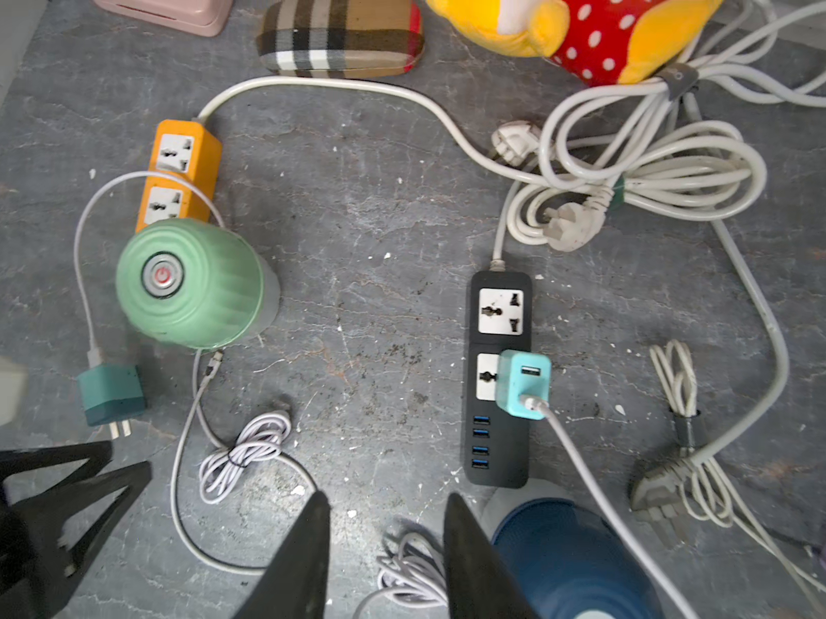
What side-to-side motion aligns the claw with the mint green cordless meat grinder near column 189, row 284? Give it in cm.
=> Roughly 12.9 cm left.
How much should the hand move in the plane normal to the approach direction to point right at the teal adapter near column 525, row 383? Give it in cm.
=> You'd move 8.7 cm right and 5.5 cm down.
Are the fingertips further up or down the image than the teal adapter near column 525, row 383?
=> In the image, the fingertips appear further down.
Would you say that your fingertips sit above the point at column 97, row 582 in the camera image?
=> Yes.
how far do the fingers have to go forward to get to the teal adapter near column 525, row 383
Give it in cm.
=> The teal adapter near column 525, row 383: 12.3 cm.
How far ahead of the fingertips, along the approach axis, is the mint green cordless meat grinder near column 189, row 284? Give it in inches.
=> 5.5 in.
